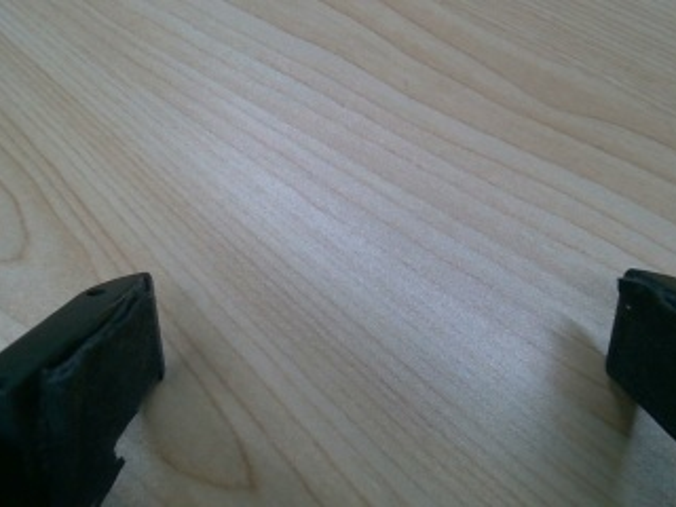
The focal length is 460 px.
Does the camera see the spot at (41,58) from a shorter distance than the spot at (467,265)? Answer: no
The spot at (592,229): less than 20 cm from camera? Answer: yes
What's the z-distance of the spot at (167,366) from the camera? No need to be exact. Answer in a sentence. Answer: In camera coordinates, the spot at (167,366) has a depth of 9 cm.
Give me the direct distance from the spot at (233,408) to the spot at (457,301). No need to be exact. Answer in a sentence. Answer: The distance of the spot at (233,408) from the spot at (457,301) is about 5 cm.
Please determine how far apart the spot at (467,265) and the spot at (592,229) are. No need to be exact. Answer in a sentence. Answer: The spot at (467,265) and the spot at (592,229) are 3 cm apart.
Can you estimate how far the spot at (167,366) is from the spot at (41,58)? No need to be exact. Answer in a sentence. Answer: The estimated distance from the spot at (167,366) to the spot at (41,58) is 11 cm.
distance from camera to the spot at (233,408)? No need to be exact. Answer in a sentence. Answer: The camera is separated from the spot at (233,408) by 9 cm.
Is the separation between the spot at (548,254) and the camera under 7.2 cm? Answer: no
